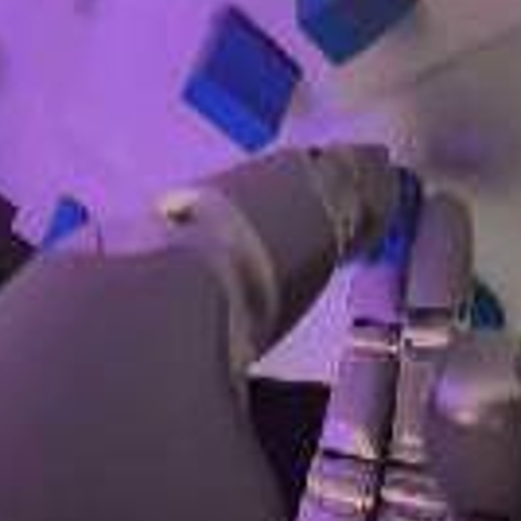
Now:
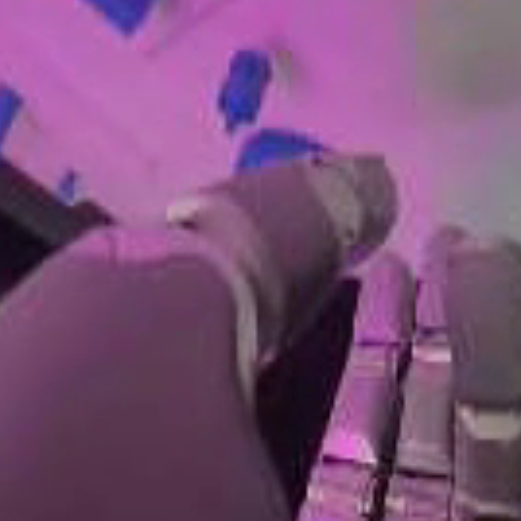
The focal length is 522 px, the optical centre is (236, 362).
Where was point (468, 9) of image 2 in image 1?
out of view
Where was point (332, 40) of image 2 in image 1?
[509, 160]
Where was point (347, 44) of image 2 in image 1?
out of view
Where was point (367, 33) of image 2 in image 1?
out of view
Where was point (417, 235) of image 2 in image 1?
out of view
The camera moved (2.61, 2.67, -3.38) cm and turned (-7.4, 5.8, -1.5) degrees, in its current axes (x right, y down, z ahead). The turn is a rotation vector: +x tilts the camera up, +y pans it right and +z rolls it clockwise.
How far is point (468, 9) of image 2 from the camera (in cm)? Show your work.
Match in image 1: out of view, so can't triangulate
Depth by eye ~ 11.5 cm
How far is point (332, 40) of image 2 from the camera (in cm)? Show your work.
Match in image 1: (509, 160)
Lens distortion: too large to triangulate
Depth by eye ~ 14.6 cm
